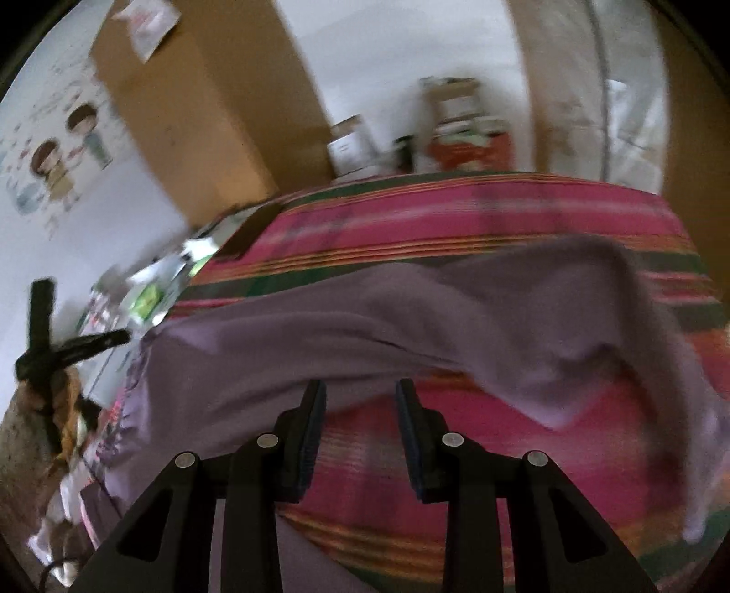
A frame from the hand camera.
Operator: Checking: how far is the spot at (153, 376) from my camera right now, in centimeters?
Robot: About 27.5 centimeters
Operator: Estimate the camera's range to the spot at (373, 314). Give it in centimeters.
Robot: About 21.8 centimeters
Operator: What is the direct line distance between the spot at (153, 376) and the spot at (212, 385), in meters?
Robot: About 0.127 meters
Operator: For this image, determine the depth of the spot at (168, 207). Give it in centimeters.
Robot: About 125.9 centimeters
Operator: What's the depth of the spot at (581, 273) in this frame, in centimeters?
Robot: About 13.5 centimeters
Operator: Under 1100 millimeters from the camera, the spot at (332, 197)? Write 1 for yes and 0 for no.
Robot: 1
